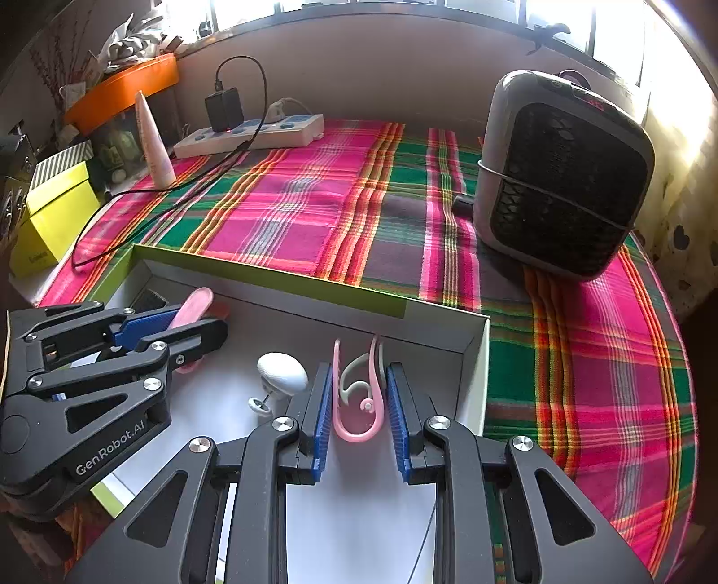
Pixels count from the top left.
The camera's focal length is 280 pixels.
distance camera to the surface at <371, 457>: 11 centimeters
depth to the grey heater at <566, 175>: 11 centimeters
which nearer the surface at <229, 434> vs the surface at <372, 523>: the surface at <372, 523>
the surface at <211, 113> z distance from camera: 30 centimeters
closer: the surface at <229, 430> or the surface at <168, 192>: the surface at <229, 430>
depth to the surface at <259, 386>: 13 centimeters
